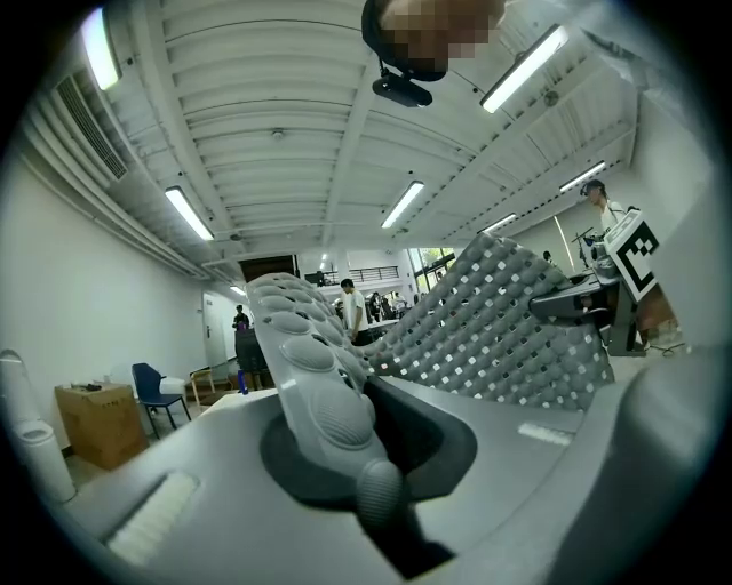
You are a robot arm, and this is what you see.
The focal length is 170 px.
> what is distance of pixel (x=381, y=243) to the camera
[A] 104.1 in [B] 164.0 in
[B]
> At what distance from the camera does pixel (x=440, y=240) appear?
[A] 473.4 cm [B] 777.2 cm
[A]
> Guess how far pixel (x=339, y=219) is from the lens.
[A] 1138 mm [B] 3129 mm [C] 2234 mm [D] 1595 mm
[B]
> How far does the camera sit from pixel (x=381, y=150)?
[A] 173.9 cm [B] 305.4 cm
[A]
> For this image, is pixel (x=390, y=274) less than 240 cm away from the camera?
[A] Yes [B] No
[B]
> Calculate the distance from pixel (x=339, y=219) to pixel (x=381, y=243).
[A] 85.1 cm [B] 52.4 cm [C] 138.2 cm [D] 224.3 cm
[C]
